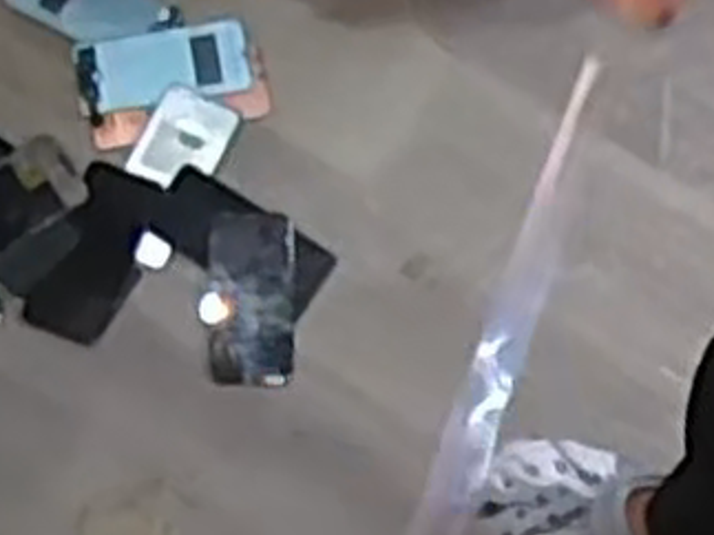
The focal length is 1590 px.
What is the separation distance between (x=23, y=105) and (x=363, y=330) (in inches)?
14.18

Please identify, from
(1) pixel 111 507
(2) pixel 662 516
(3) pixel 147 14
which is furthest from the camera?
(3) pixel 147 14

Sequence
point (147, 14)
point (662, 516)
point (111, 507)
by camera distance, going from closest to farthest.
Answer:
point (662, 516), point (111, 507), point (147, 14)

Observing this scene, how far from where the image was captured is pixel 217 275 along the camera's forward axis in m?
1.328

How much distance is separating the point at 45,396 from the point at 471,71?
0.458 m

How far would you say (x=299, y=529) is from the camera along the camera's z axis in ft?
4.140

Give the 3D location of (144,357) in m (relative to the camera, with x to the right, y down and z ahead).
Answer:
(-0.175, 0.074, 1.302)

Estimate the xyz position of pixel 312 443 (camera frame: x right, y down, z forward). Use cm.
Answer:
(-3.6, 14.2, 128.5)

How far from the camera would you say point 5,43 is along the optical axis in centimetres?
140.0

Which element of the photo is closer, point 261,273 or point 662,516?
point 662,516

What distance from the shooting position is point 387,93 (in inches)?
54.01

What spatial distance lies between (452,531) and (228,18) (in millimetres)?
497

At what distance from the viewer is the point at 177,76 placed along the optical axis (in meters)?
1.386

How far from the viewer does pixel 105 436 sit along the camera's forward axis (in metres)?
1.273

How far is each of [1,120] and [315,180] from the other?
0.282 metres

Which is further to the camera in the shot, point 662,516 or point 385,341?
point 385,341

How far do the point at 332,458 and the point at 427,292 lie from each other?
16.6cm

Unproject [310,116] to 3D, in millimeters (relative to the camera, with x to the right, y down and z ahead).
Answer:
(-40, -130, 1366)

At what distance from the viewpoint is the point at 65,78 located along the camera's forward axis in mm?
1386

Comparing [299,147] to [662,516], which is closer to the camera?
[662,516]

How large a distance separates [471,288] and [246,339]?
0.644ft

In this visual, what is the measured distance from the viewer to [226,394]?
4.241 ft

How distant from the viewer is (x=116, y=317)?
4.312 ft
